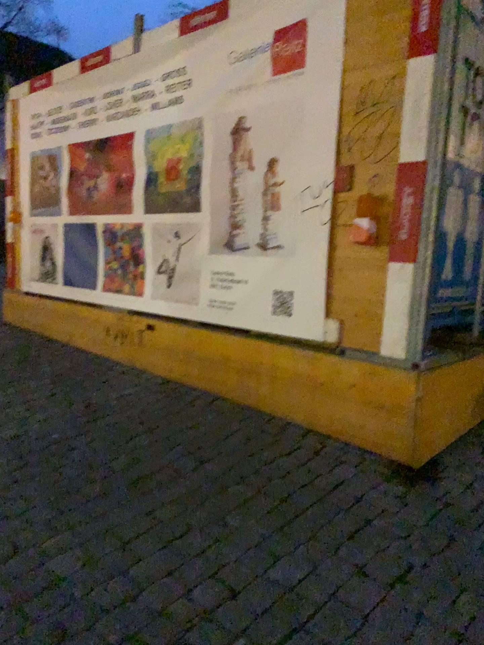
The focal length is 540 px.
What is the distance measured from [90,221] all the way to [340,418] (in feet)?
9.79

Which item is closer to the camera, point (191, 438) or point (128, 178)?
point (191, 438)

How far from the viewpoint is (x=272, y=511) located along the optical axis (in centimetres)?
233

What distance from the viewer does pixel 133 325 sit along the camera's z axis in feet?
14.4

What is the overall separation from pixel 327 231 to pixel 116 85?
2.49m

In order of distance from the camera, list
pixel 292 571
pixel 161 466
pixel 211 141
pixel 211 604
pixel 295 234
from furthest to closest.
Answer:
pixel 211 141 → pixel 295 234 → pixel 161 466 → pixel 292 571 → pixel 211 604

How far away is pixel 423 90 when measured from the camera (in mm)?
2602

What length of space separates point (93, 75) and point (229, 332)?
271 centimetres

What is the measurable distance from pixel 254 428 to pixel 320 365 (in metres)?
0.55

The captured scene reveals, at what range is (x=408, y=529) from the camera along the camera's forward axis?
2.23 metres

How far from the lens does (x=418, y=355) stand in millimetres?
2723

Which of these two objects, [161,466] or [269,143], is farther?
[269,143]

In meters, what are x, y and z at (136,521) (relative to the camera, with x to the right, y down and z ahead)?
(-0.43, 0.85, 2.21)

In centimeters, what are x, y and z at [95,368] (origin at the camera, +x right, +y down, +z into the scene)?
(-119, 43, 440)

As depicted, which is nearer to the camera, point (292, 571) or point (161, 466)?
point (292, 571)

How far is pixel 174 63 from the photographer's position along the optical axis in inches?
153

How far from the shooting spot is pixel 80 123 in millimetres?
4863

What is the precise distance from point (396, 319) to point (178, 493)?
1394 millimetres

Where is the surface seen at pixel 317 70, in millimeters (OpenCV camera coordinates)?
(435, -1392, 3041)

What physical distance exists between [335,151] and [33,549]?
244 cm

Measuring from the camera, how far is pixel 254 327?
3.52 meters

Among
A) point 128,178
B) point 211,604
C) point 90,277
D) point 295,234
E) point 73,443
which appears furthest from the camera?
point 90,277

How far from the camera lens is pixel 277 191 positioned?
3293 millimetres
